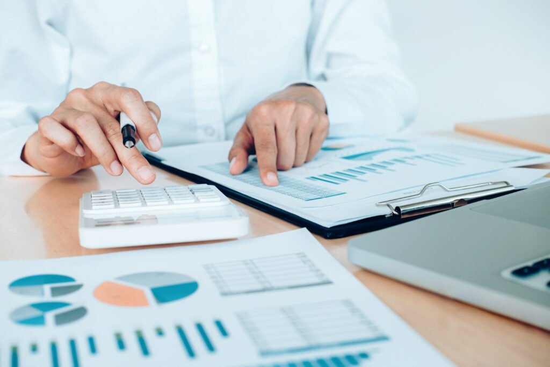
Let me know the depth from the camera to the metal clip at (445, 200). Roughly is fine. Its depth is about 57 centimetres.
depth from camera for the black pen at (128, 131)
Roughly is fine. It's about 62 centimetres away.
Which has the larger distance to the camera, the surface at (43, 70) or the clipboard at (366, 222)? I think the surface at (43, 70).
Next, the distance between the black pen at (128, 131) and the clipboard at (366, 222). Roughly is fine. My estimate is 21 centimetres.
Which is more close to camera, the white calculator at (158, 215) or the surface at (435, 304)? It's the surface at (435, 304).
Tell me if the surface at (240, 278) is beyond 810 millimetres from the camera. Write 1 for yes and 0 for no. 0
